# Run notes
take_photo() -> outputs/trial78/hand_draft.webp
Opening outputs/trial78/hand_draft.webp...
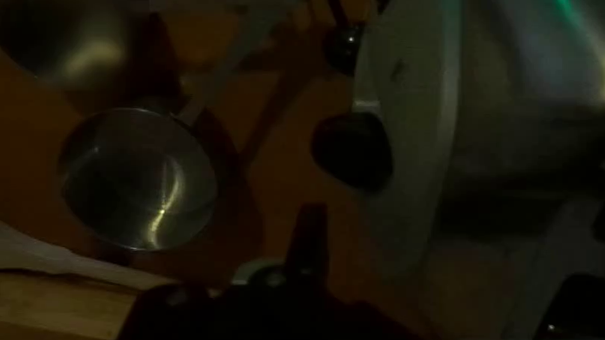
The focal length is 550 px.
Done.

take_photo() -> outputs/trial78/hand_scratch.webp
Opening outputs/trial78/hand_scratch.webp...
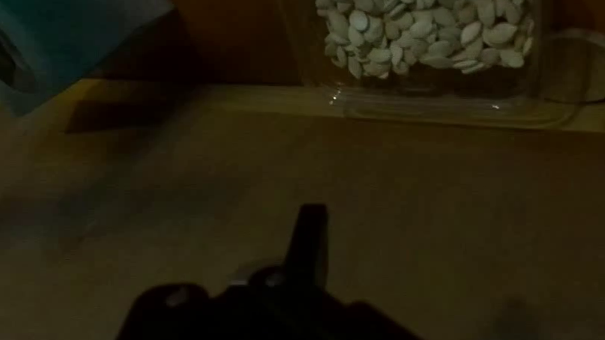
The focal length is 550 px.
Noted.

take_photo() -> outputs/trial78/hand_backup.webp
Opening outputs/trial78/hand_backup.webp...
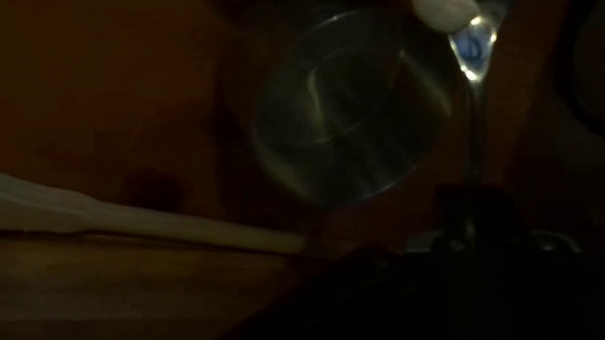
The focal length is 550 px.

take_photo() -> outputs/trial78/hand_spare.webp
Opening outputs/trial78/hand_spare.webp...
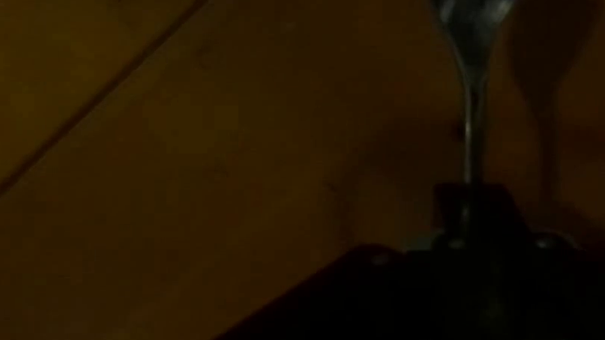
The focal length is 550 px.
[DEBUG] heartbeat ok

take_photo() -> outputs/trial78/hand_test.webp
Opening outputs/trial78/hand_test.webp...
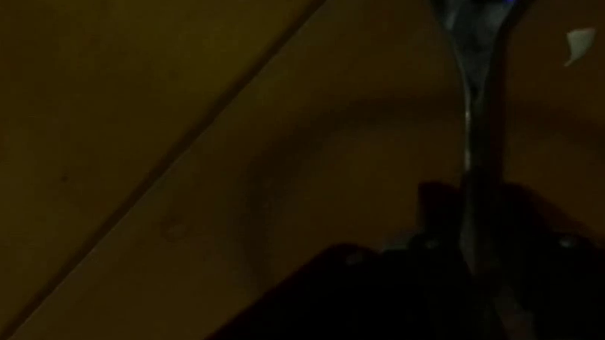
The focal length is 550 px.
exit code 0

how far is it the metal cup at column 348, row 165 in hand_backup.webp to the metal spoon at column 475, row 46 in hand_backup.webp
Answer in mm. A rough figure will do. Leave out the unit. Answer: 99
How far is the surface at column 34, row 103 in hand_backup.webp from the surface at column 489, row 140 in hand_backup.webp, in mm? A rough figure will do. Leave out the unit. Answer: 220
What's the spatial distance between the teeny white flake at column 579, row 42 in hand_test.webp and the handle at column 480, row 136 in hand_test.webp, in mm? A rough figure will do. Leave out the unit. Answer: 41
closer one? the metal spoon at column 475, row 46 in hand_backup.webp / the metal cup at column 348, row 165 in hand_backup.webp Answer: metal spoon
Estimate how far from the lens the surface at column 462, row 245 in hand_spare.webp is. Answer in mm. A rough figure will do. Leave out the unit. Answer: 124
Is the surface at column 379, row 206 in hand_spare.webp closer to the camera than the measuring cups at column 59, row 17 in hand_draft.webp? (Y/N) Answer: Y
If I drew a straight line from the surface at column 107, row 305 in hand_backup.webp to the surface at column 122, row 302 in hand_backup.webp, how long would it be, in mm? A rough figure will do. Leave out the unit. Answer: 7
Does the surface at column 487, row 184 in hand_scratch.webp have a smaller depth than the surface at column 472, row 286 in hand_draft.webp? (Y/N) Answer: N
